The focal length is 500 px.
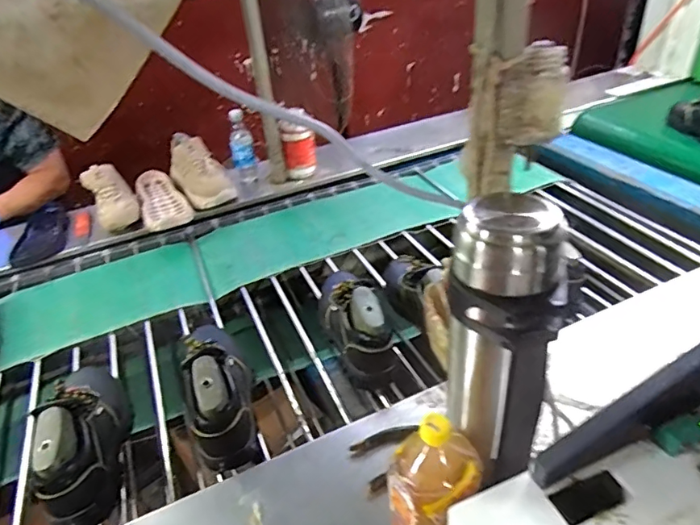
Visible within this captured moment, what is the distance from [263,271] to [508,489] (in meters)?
0.909

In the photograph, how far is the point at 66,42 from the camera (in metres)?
0.316

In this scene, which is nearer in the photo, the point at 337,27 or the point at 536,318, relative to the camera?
the point at 536,318

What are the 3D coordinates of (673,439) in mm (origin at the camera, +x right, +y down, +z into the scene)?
(343, 187, 526)

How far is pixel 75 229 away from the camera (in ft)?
4.916

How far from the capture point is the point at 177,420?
1390 mm

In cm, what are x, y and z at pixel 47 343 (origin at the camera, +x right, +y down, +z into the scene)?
(-65.1, 17.3, 109.4)

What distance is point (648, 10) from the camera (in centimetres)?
231.9

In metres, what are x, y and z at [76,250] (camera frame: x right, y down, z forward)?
(-0.762, -0.034, 1.417)

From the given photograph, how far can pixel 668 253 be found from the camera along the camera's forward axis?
1.342 m

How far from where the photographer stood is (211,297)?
122.0 cm

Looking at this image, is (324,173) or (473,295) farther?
(324,173)

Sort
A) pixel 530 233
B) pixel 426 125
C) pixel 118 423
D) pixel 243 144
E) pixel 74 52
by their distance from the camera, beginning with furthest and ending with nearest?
1. pixel 426 125
2. pixel 243 144
3. pixel 118 423
4. pixel 530 233
5. pixel 74 52

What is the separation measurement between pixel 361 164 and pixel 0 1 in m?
1.442

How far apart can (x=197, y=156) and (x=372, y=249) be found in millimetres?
766

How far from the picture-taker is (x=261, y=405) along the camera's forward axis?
155.0 centimetres

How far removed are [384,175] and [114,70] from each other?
1.418 m

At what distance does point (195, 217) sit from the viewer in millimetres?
1501

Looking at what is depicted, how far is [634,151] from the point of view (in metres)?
1.918

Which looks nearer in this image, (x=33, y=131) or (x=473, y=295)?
(x=473, y=295)

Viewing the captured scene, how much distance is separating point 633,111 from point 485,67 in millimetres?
1765

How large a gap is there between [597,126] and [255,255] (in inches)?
57.64

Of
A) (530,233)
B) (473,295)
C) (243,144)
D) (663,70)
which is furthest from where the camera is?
(663,70)
